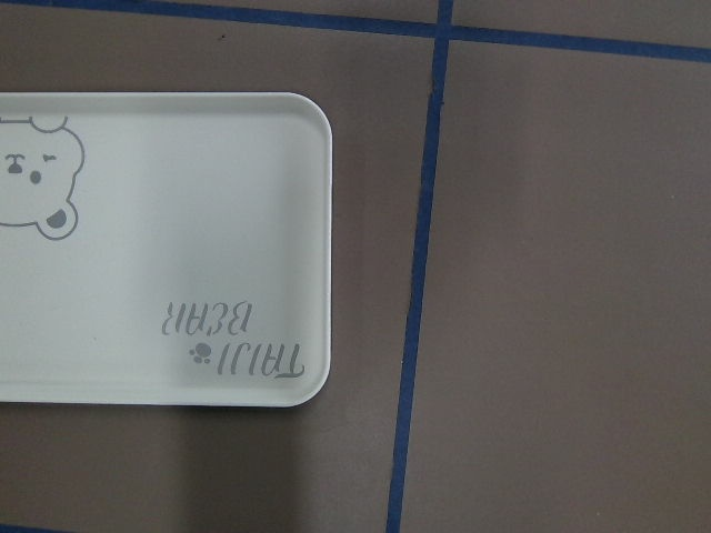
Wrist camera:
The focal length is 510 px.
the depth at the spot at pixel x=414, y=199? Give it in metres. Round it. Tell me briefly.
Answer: Looks like 0.37 m.
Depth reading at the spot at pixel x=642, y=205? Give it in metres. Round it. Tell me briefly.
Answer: Close to 0.37 m.
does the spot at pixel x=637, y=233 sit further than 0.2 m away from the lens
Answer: yes
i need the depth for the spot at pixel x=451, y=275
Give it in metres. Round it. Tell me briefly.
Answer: That's 0.37 m.
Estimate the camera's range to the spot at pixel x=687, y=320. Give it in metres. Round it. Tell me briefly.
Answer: Estimated at 0.37 m.
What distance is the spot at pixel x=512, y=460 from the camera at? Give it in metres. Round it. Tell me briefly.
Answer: It's roughly 0.38 m from the lens.
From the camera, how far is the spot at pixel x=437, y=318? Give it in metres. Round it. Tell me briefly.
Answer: Approximately 0.37 m.
